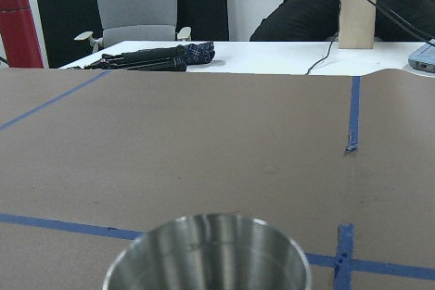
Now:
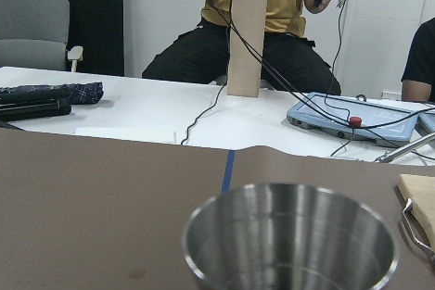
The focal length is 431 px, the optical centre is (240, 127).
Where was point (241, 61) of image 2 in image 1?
[353, 11]
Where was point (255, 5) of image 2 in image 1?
out of view
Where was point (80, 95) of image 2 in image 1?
[193, 55]
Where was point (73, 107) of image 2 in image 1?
[188, 66]
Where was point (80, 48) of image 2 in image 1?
[188, 29]
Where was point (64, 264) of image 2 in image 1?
[197, 162]
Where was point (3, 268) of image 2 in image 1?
[140, 165]
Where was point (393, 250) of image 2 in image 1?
out of view
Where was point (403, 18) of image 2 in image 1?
out of view
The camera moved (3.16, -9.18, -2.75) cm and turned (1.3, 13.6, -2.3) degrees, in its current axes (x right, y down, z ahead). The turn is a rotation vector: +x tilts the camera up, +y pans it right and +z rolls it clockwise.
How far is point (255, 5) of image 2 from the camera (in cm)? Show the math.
Same point in image 1: out of view, so can't triangulate
Estimated depth ≈ 117.2 cm
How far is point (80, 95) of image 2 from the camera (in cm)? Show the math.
Same point in image 1: (193, 55)
Lens distortion: small
Corrected for the turn = (193, 55) rotated by (-1.3, -13.6, 2.3) degrees = (88, 57)
Shift in y = 57 - 95 = -38 px
Pixels from centre = 57 - 127 = -70 px
Depth = (focal length × move down - pixels from centre × move ahead) / shift = (431 × (-9.18) - (-70) × (-2.75)) / (-38) = (-3956.58 - 192.5) / (-38) = -4149.08 / (-38) = 109.2 cm
